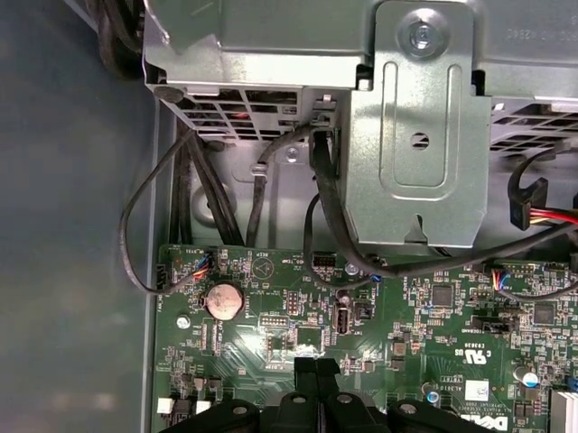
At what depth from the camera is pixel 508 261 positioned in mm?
201

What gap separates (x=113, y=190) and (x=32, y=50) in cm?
6.4

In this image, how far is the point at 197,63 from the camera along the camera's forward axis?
12.5 centimetres

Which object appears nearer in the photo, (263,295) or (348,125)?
(348,125)

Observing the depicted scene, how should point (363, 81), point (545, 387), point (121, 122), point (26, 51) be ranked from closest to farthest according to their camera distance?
point (26, 51) → point (363, 81) → point (121, 122) → point (545, 387)

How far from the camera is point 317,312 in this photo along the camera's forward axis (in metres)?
0.20

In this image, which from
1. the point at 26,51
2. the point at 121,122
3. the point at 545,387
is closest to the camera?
the point at 26,51

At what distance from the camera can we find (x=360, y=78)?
0.412 feet

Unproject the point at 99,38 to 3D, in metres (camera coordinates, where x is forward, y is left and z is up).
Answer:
(0.127, 0.067, 0.066)

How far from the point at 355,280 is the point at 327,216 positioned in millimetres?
82

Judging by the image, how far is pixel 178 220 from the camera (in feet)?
0.72

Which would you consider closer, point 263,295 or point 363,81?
point 363,81

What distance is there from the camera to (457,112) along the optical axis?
0.397 feet

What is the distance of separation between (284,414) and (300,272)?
112 mm

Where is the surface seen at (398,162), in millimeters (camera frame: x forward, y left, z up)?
(121, -38, 20)

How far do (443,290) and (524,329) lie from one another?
0.05 metres

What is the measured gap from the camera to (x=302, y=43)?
0.12 metres

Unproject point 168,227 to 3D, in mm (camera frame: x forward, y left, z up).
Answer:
(215, 72, -4)

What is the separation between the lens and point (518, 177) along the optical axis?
182mm

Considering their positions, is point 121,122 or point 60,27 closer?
point 60,27

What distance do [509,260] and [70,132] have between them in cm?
22.3

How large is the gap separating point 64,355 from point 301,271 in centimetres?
11.8

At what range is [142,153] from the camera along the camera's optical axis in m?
0.18
